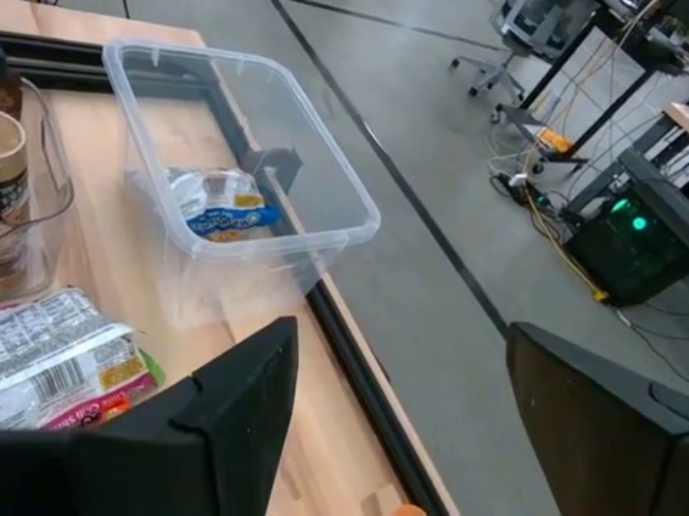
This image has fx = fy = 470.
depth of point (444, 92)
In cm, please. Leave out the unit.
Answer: 334.7
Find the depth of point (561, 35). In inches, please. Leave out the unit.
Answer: 127.1
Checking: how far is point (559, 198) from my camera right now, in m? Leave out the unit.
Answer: 3.072
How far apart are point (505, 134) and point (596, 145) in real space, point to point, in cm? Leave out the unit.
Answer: 65.5
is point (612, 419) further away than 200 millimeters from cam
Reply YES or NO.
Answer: NO
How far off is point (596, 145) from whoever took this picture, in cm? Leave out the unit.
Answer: 331.4
